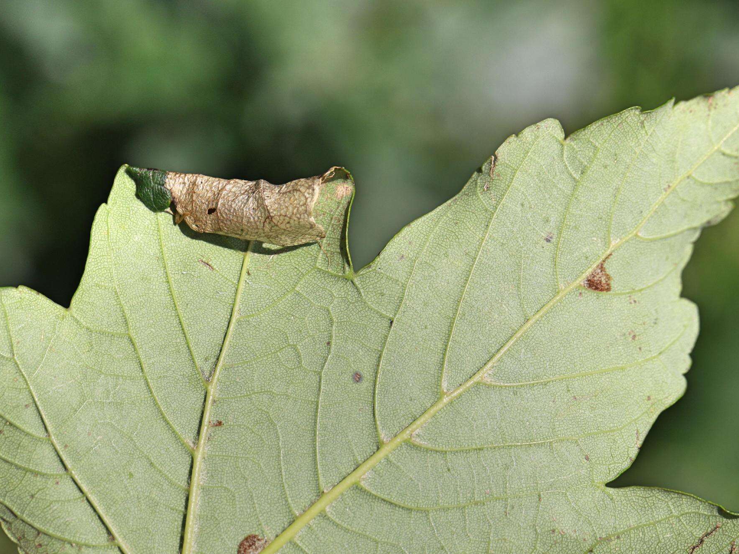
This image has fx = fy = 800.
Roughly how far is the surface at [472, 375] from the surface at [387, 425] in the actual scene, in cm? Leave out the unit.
1.3
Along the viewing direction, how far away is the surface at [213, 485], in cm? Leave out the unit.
10.8
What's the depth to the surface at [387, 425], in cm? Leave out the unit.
10.7
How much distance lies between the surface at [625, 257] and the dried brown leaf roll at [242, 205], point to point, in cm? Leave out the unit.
5.1
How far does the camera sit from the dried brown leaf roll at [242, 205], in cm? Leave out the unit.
10.5
